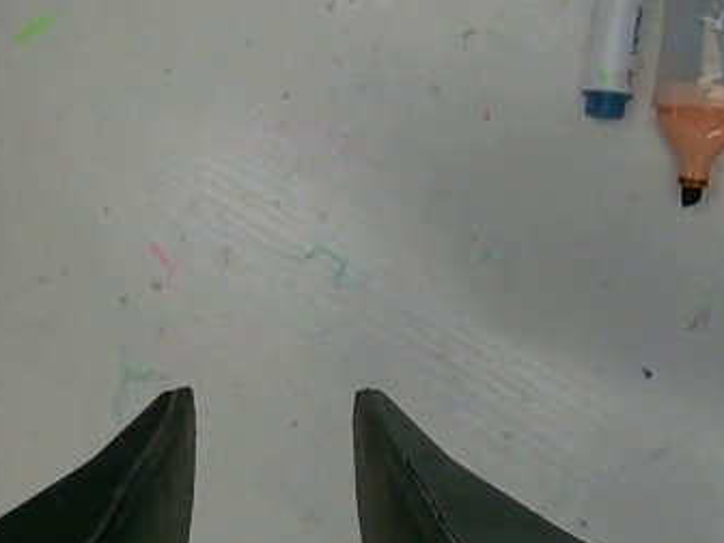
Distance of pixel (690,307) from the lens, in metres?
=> Approx. 0.237 metres
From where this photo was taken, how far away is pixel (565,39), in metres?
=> Approx. 0.238 metres
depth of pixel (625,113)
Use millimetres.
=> Approx. 235 millimetres
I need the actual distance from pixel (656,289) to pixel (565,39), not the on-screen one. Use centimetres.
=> Approx. 7.3 centimetres
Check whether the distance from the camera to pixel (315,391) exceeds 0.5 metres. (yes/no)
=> No
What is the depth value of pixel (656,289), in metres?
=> Approx. 0.240 metres
